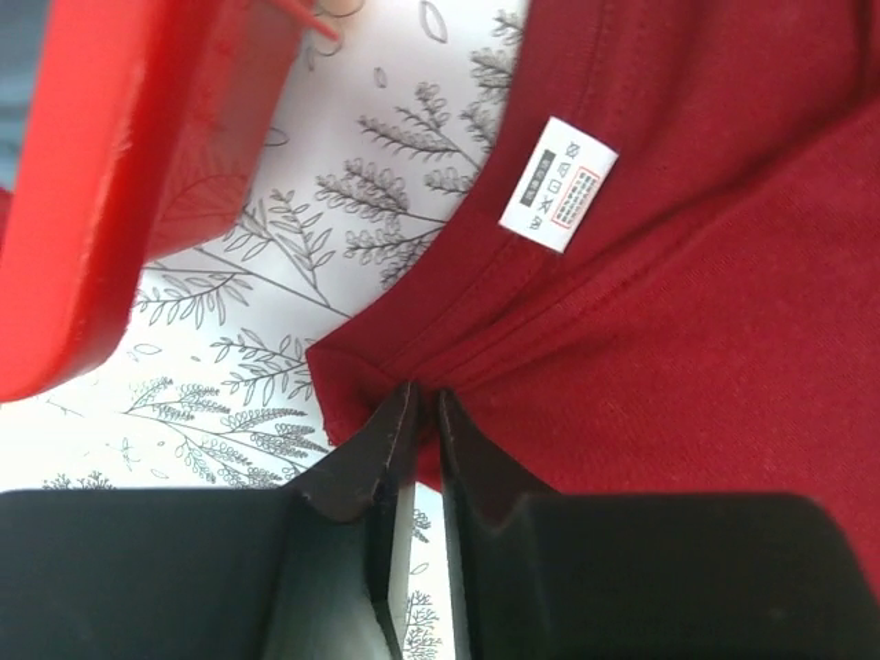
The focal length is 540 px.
Which way along the left-right axis of the frame is the hand from the red cloth near (695, 349)?
A. right
B. left
B. left
Which horizontal side of the robot's hand does the white label near (569, 164) occupy in the photo?
A. left
B. right
B. right
quick one: in the image, would the red cloth near (695, 349) go down or up to get to the white label near (569, 164)?
A. up
B. down
A. up
